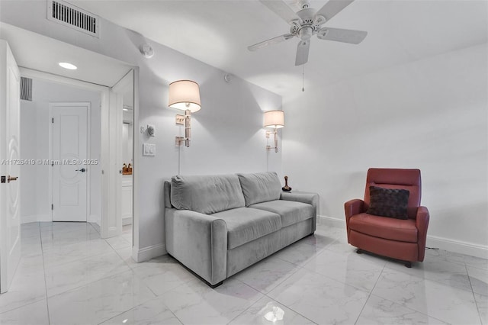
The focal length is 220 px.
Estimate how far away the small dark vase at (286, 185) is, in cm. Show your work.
Endpoints: (286, 175), (286, 191)
True size ≈ 28.1 cm
Size in the image = 191 − 175 = 16 px
Depth = focal length × true size / size in the image = 220 × 28.1 / 16 = 386.4 cm
